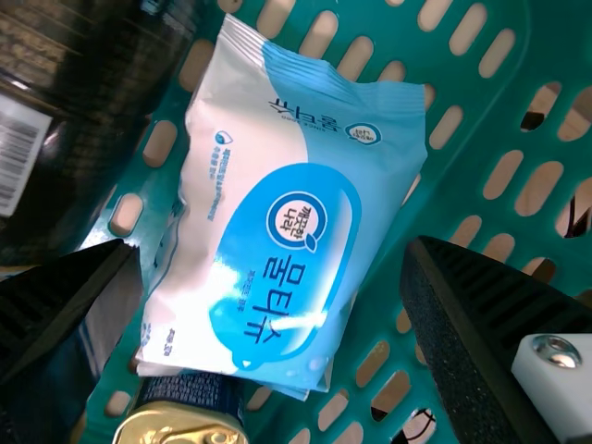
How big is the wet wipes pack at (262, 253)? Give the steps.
Physical span: about 12.4 cm
Endpoints: (219, 372), (331, 66)
Span in pixels = sqrt((331 - 219)^2 + (372 - 66)^2) = 326 px
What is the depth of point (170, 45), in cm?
10.8
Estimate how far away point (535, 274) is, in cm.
12.2
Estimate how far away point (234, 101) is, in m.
0.114
